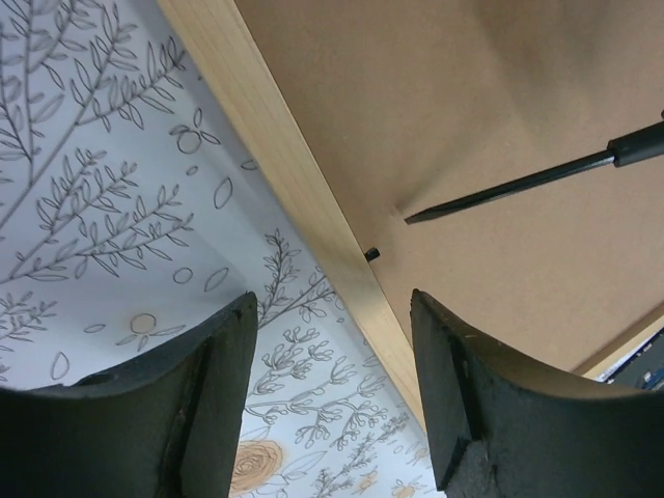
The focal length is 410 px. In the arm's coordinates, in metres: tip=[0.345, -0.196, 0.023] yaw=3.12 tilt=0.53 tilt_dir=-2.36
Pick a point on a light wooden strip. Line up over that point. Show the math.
Light wooden strip: at (211, 26)
Where the gripper would land: (318, 282)
Error right in the picture ~ -0.031 m
Error up in the picture ~ 0.089 m
Picture right, in the arm's axes = (cos(yaw), sin(yaw)) = (cos(3.12), sin(3.12)) = (-1.000, 0.022)
Picture up, in the arm's axes = (-sin(yaw), cos(yaw)) = (-0.022, -1.000)
Move = error right * picture right + error up * picture up = -0.031 * (-1.000, 0.022) + 0.089 * (-0.022, -1.000) = (0.029, -0.090) m
Target = tip + move = (0.345, -0.196) + (0.029, -0.090) = (0.374, -0.286) m
Distance to move = sqrt(0.029**2 + (-0.090)**2) = 0.095 m
Lined up already (within 0.02 m)? 0.095 >= 0.02, so no
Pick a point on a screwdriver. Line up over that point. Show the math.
Screwdriver: at (639, 145)
Where the gripper would land: (318, 282)
Error right in the picture ~ 0.081 m
Error up in the picture ~ 0.059 m
Picture right, in the arm's axes = (cos(yaw), sin(yaw)) = (cos(3.12), sin(3.12)) = (-1.000, 0.022)
Picture up, in the arm's axes = (-sin(yaw), cos(yaw)) = (-0.022, -1.000)
Move = error right * picture right + error up * picture up = 0.081 * (-1.000, 0.022) + 0.059 * (-0.022, -1.000) = (-0.082, -0.057) m
Target = tip + move = (0.345, -0.196) + (-0.082, -0.057) = (0.263, -0.253) m
Distance to move = sqrt((-0.082)**2 + (-0.057)**2) = 0.100 m
Lined up already (within 0.02 m)? 0.100 >= 0.02, so no
